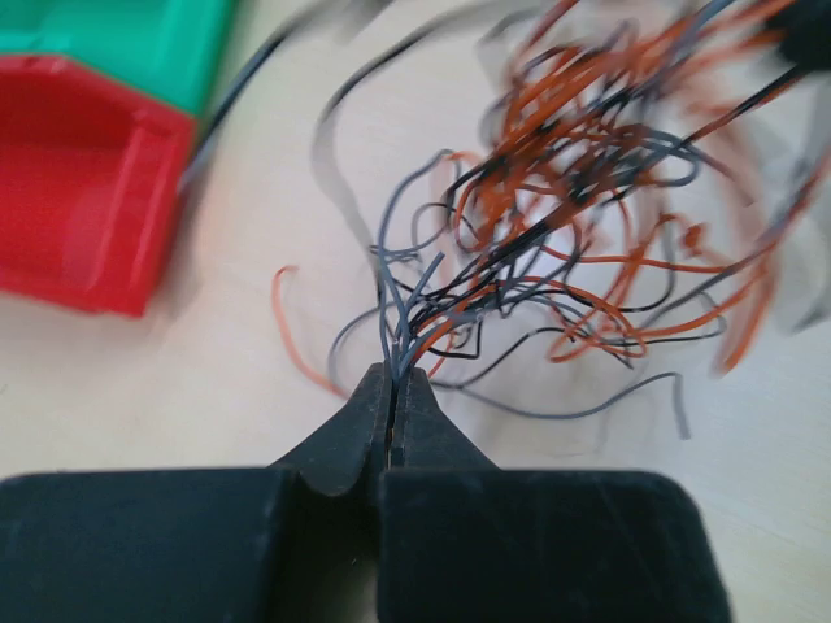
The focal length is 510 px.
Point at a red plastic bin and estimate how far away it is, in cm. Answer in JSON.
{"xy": [94, 152], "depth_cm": 32.9}
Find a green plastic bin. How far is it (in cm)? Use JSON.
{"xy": [160, 46], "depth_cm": 28.0}
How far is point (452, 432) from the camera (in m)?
0.09
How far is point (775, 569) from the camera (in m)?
0.22
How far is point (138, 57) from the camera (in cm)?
33.7
